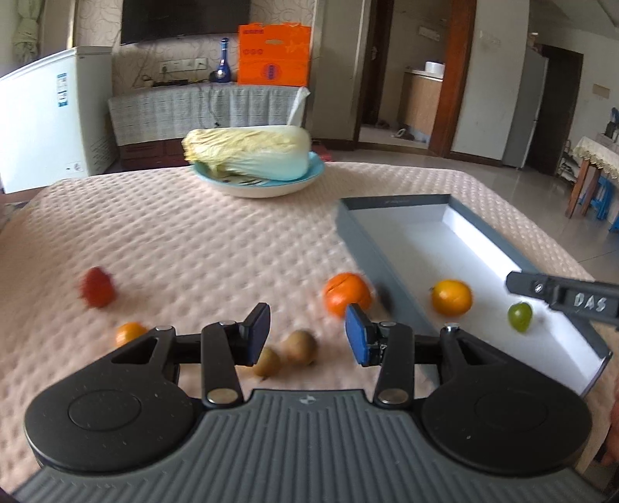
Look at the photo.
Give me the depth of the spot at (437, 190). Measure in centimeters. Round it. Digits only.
50

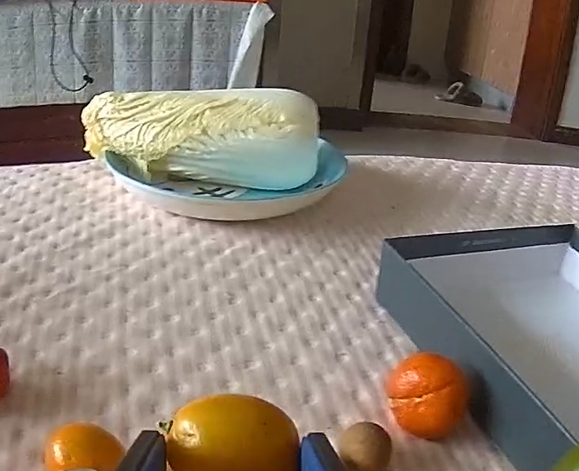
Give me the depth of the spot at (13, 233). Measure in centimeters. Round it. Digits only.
42

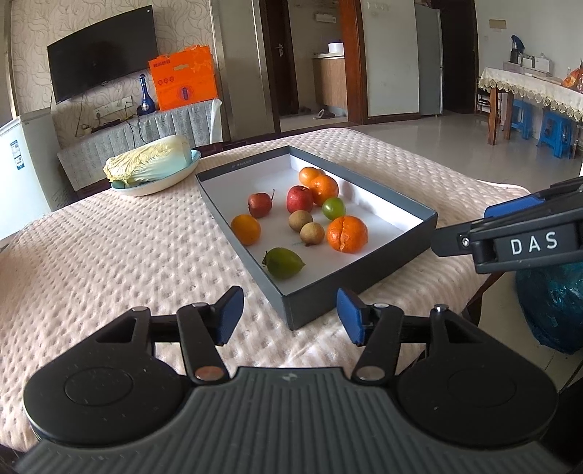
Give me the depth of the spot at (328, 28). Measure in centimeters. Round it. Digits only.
302

